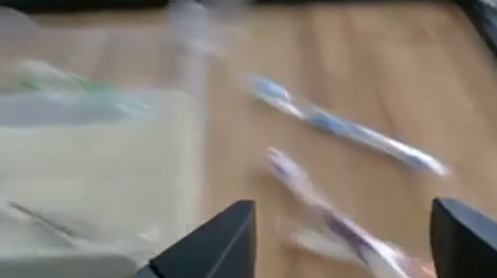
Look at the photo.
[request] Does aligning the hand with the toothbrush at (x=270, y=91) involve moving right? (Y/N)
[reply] N
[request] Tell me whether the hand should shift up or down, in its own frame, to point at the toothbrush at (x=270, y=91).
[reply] Go down.
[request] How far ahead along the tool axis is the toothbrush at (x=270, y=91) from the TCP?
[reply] I'd say 36.8cm.
